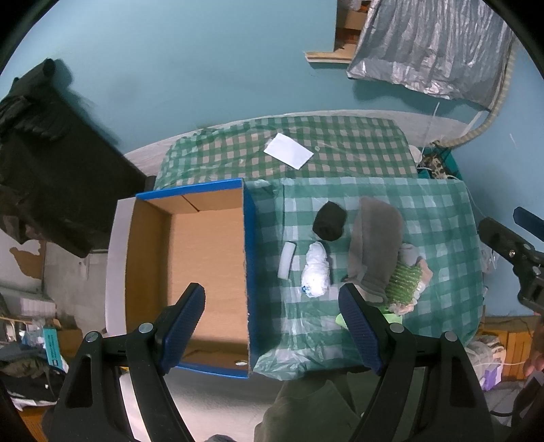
- the empty cardboard box at pixel x=204, y=258 to the grey cloth at pixel x=376, y=248 dist (inches): 13
- straight-line distance the black roll at pixel x=329, y=220 to the surface at x=101, y=143 (inches): 43
- the checked table at pixel x=439, y=238 range from camera (inches): 14
- straight-line distance the white paper sheet at pixel x=289, y=150 to the surface at x=166, y=106 (inches): 23
